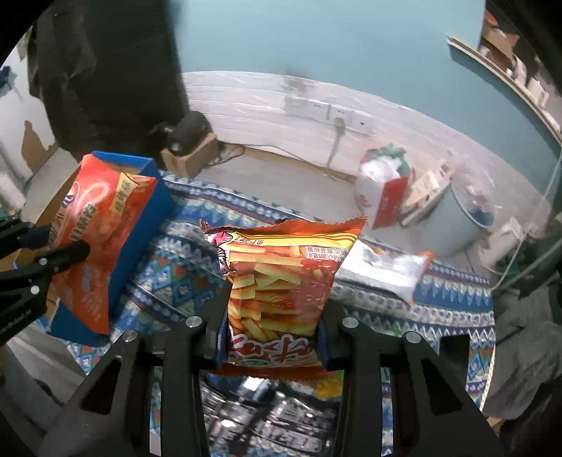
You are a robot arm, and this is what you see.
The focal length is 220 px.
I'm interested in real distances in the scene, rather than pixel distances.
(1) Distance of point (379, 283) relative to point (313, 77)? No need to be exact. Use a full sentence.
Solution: A straight line from point (313, 77) to point (379, 283) would be 27 inches long.
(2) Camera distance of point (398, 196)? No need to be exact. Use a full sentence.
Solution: Point (398, 196) lies at roughly 25 inches from the camera.
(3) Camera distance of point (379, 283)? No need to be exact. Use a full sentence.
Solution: Along the camera's viewing axis, point (379, 283) is 10 inches out.
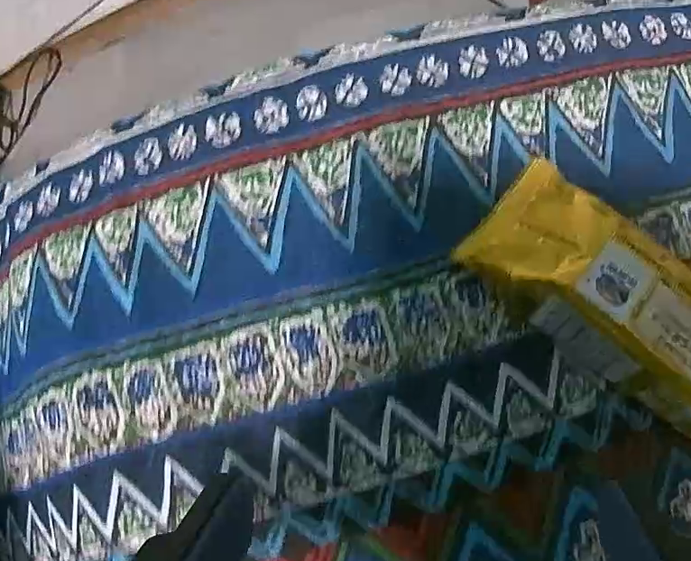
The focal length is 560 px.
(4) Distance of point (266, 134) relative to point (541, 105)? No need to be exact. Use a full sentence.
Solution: A straight line from point (541, 105) to point (266, 134) would be 4 inches long.
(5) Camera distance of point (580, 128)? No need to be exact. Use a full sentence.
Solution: Point (580, 128) lies at roughly 7 inches from the camera.
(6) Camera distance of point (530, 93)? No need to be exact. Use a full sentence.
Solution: Along the camera's viewing axis, point (530, 93) is 7 inches out.
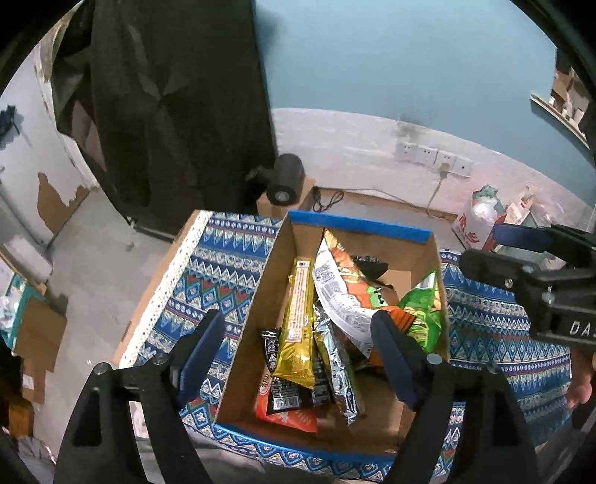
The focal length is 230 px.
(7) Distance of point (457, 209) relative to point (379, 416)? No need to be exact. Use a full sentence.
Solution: A straight line from point (379, 416) to point (457, 209) would be 39 inches long.
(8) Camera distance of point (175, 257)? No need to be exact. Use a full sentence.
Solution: Point (175, 257) lies at roughly 17 inches from the camera.
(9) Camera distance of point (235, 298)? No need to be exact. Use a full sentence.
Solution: Along the camera's viewing axis, point (235, 298) is 15 inches out.
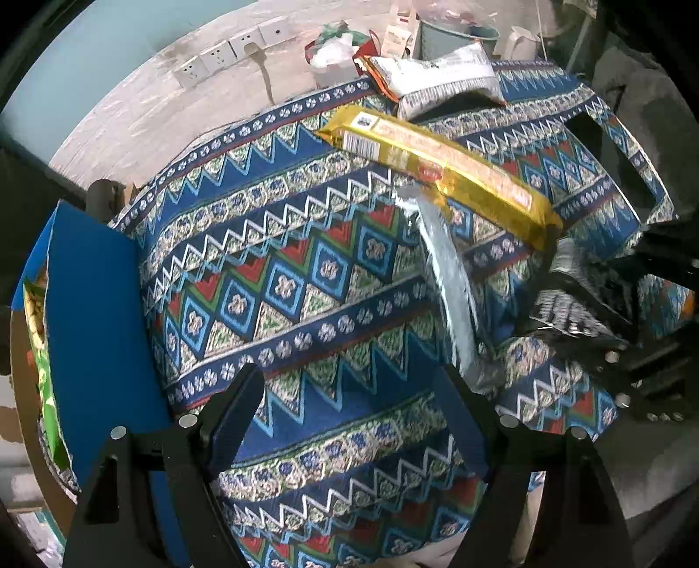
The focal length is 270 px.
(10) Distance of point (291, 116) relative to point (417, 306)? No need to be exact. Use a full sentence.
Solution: A straight line from point (417, 306) to point (291, 116) would be 8 inches long.
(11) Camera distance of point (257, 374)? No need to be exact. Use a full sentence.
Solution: Point (257, 374) lies at roughly 4 inches from the camera.
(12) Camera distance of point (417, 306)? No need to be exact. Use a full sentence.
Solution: Along the camera's viewing axis, point (417, 306) is 7 inches out.
